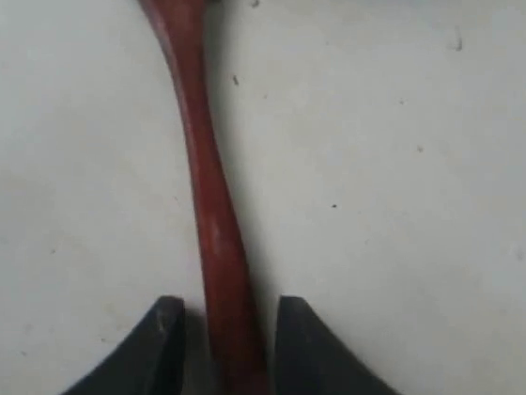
[INFO] the reddish-brown spoon alignment move from the gripper axis: Left 0.014m, up 0.075m
[INFO] fingers to the reddish-brown spoon forward along the tool axis: 0.024m
